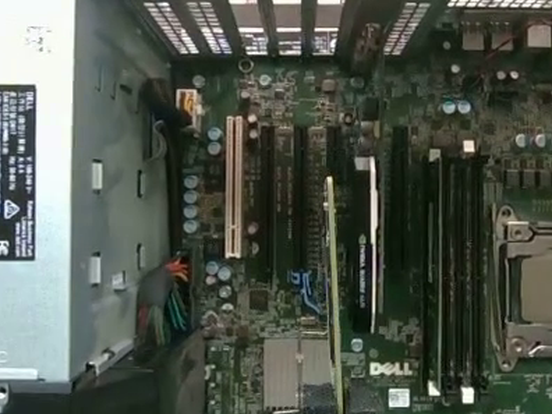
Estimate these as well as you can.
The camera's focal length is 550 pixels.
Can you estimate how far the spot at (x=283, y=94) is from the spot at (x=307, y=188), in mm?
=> Approx. 62 mm
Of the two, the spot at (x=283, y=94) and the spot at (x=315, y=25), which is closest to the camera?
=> The spot at (x=315, y=25)
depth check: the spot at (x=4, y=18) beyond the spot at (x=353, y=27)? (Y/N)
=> N
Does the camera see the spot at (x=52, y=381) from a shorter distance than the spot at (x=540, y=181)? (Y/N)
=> Y
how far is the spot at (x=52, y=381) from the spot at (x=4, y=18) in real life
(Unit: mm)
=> Approx. 134 mm
